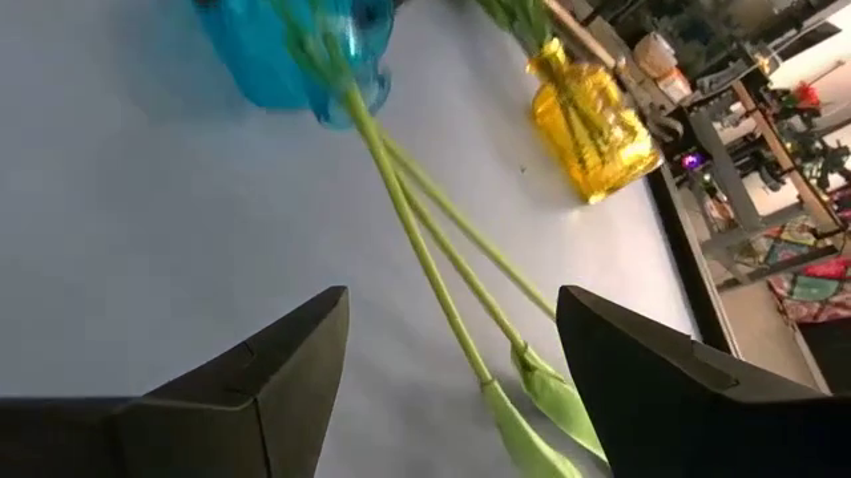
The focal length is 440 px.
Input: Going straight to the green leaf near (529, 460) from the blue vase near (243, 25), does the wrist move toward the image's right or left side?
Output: right
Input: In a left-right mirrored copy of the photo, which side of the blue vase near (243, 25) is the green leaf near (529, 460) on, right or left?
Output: left
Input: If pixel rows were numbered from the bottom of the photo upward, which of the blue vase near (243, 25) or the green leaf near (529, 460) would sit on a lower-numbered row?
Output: the green leaf
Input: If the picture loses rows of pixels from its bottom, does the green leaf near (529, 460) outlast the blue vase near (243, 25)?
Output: no
